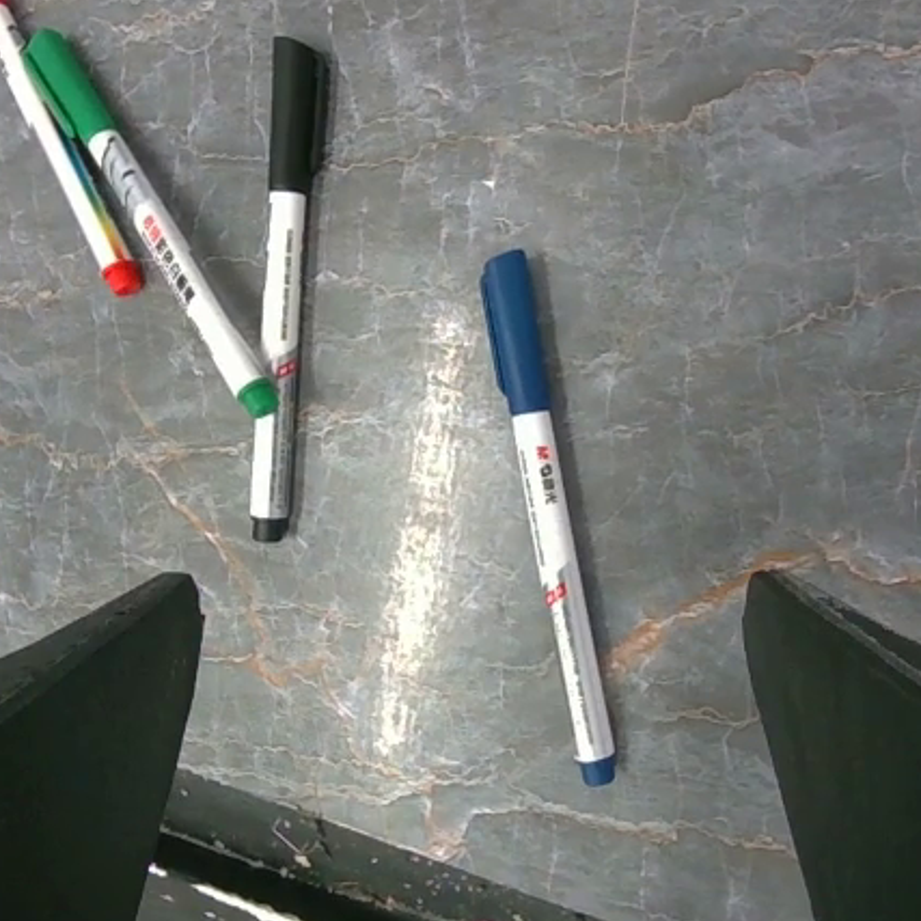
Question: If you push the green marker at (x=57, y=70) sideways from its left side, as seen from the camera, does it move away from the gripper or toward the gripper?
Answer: Toward the gripper.

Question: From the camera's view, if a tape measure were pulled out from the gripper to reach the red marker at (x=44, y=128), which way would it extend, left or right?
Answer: Left.

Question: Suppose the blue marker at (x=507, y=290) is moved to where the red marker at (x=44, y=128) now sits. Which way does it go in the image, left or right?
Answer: Left.

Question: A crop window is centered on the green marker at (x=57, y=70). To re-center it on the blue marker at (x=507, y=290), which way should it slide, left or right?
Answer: Right.

